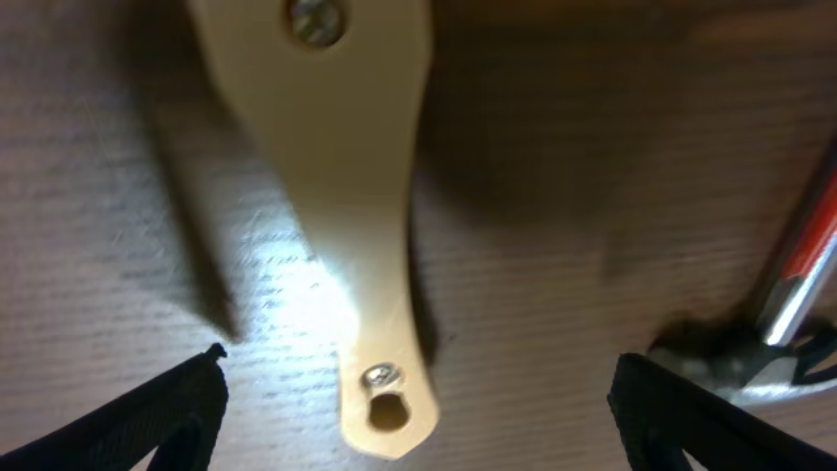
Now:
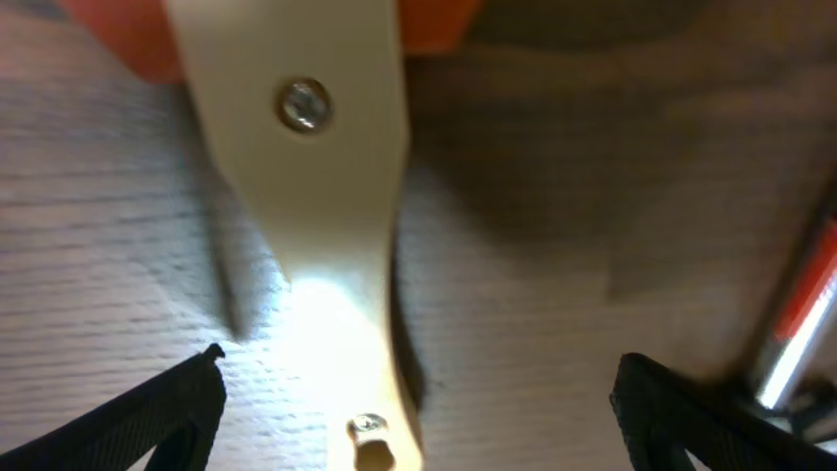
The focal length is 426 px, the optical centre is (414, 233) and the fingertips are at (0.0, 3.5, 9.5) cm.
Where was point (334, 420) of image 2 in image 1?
[347, 375]
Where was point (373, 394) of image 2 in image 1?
[387, 342]
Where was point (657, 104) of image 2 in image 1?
[682, 26]
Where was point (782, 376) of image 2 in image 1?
[789, 315]
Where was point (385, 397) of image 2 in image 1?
[400, 345]
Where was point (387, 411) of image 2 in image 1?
[403, 361]
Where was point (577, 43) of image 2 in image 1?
out of view
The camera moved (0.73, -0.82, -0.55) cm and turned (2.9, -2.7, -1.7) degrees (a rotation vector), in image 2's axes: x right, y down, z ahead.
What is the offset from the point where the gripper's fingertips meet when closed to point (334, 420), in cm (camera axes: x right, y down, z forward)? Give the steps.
Same point in image 1: (347, 375)
Lens distortion: small
Without the rotation = (347, 375) rotated by (-2.9, 2.7, 1.7) degrees = (362, 397)
Parallax in x = 362 - 334 = 28 px
Pixels from centre = 362 - 414 = -52 px
Depth = (focal length · move right - pixels from centre · move ahead) / parallax = (426 · 0.73 - (-52) · (-0.55)) / 28 = (310.98 - 28.6) / 28 = 282.38 / 28 = 10.1 cm
Right of the camera = (x - centre x) · depth / focal length = (334 - 414) · 10.1 / 426 = -1.9 cm
Down from the camera = (y - centre y) · depth / focal length = (420 - 233) · 10.1 / 426 = 4.4 cm
From the fingertips = (right, down, depth) - fingertips = (-1.9, 4.4, 10.1) - (0.0, 3.5, 9.5) = (-1.9, 0.9, 0.6) cm
Is that point where the fingertips would close? maybe
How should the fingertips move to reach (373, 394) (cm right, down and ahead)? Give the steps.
Same point in image 1: (387, 342)
Lens distortion: small
Without the rotation = (387, 342) rotated by (-2.9, 2.7, 1.7) degrees = (403, 364)
Parallax in x = 403 - 373 = 30 px
Pixels from centre = 403 - 414 = -11 px
Depth = (focal length · move right - pixels from centre · move ahead) / parallax = (426 · 0.73 - (-11) · (-0.55)) / 30 = (310.98 - 6.05) / 30 = 304.93 / 30 = 10.2 cm
Right of the camera = (x - centre x) · depth / focal length = (373 - 414) · 10.2 / 426 = -1.0 cm
Down from the camera = (y - centre y) · depth / focal length = (394 - 233) · 10.2 / 426 = 3.9 cm
From the fingertips = (right, down, depth) - fingertips = (-1.0, 3.9, 10.2) - (0.0, 3.5, 9.5) = (-1.0, 0.4, 0.7) cm
Is that point where the fingertips would close? yes
